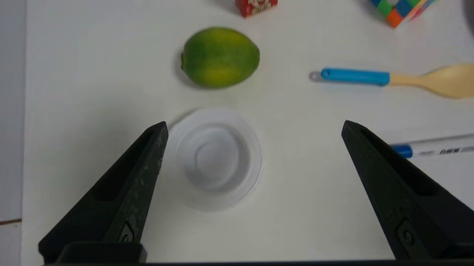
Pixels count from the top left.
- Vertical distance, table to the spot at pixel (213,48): 0.062 m
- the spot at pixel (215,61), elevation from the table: 0.058 m
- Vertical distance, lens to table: 0.272 m
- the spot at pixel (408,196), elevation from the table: 0.189 m
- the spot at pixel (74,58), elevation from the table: 0.000 m
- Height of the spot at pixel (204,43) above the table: 0.062 m
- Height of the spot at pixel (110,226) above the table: 0.207 m
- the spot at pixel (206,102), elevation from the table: 0.000 m
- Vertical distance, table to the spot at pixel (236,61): 0.053 m
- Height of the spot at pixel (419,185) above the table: 0.184 m
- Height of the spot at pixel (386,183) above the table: 0.179 m
